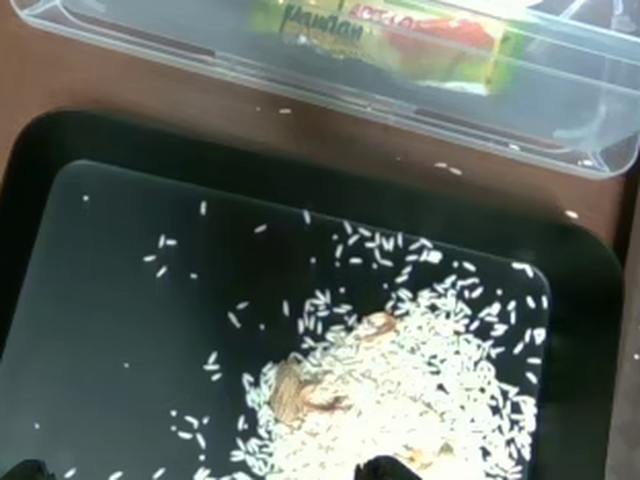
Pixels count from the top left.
Q1. I need to know if point column 300, row 362 is closer than 20 cm to the camera. Reply YES or NO.
A1. NO.

Q2. I'm checking: point column 46, row 70 further than 60 cm from the camera? Reply YES or NO.
A2. NO.

Q3. Could you estimate how far point column 419, row 70 is from the camera?
A3. Around 32.3 cm.

Q4. How far off is point column 481, row 312 from whoever took this picture?
A4. Around 33.6 cm.

Q5. What depth would a depth sensor at the camera report for point column 481, row 425?
A5. Around 32.3 cm.

Q6. What's the depth of point column 58, row 339 in this frame?
A6. Around 29.3 cm.

Q7. Determine whether point column 167, row 29 is positioned at a distance of less than 70 cm from the camera. Reply YES or NO.
A7. YES.

Q8. For the log: distance between point column 58, row 339 and point column 419, row 70?
A8. Around 20.9 cm.

